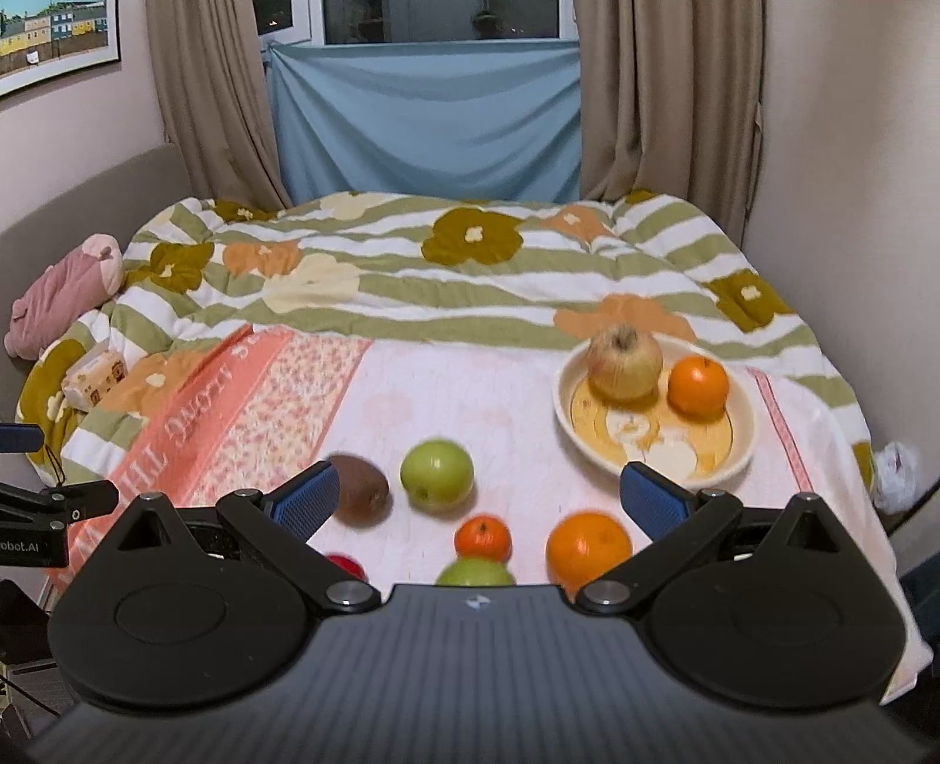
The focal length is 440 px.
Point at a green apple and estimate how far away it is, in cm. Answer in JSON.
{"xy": [435, 468], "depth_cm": 30.9}
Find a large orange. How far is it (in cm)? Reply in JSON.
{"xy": [588, 542], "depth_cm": 25.9}
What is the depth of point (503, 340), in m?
0.79
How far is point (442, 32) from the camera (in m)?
1.21
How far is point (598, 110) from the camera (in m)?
1.15
